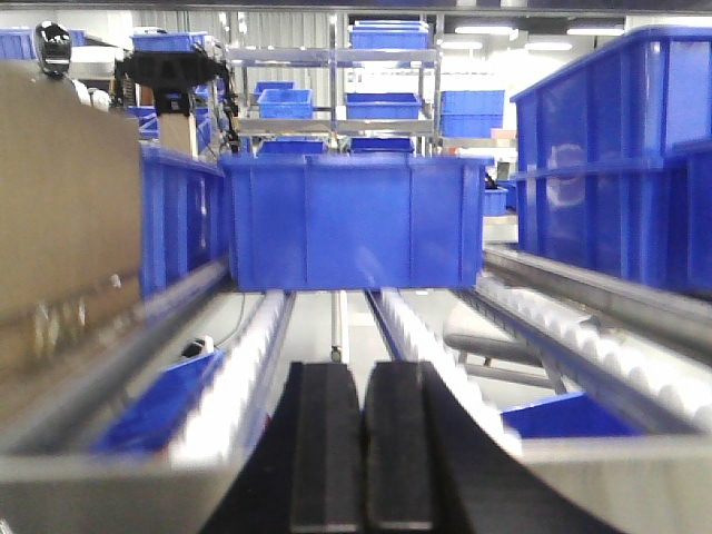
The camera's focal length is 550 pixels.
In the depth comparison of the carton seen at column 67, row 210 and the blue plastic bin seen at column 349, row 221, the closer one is the carton.
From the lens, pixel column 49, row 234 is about 39.2 cm away.
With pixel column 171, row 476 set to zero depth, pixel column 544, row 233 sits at 74.7 cm.
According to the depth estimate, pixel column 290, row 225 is 70.2 cm from the camera.
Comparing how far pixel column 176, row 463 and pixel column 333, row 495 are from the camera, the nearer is pixel column 333, row 495.
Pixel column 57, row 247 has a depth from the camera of 40.1 cm.
